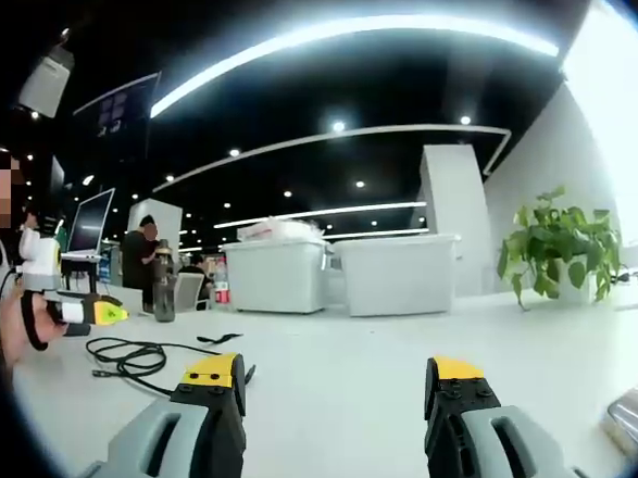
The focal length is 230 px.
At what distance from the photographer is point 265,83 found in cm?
222.9

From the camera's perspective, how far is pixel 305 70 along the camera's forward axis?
6.783 feet

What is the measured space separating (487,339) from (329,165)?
4.046 m

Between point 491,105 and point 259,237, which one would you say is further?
point 491,105

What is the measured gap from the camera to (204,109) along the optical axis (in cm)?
250.9

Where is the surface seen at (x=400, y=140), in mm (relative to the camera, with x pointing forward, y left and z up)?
(3215, -1246, 1562)

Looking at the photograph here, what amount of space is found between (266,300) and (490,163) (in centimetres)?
431.3

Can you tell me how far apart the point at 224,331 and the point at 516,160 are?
3969 mm

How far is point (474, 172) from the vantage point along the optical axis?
8.276 ft

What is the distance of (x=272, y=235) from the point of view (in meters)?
0.865

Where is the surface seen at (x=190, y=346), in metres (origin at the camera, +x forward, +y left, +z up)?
(0.355, 0.250, -0.199)

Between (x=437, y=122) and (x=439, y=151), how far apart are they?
0.441 metres

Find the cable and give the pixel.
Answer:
[132, 359]

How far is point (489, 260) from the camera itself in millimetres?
2286

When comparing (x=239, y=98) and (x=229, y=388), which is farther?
(x=239, y=98)

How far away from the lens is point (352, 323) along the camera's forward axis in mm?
610

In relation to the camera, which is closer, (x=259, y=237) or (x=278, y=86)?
(x=259, y=237)

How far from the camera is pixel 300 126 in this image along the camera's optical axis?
9.949 feet
